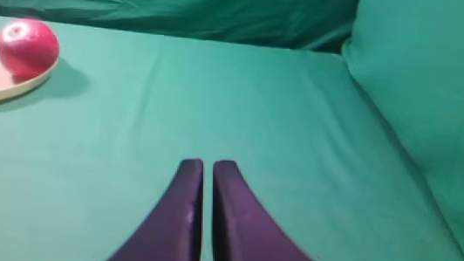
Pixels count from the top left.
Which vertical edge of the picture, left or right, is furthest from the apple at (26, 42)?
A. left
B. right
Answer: B.
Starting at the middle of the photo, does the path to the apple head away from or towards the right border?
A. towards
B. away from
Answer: B.
